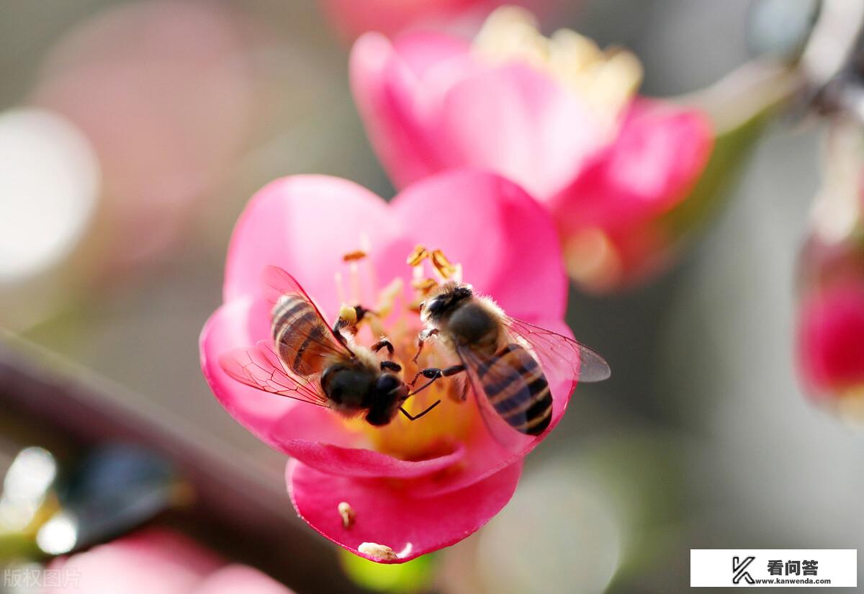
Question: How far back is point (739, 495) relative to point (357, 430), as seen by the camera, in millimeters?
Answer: 48 millimetres

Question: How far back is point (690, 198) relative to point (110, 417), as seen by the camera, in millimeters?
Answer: 27 millimetres

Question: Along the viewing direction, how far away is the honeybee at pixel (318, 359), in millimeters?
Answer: 100 millimetres

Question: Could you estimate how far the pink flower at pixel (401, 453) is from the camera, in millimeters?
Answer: 110 millimetres

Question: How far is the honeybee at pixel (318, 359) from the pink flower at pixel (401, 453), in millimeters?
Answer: 14 millimetres

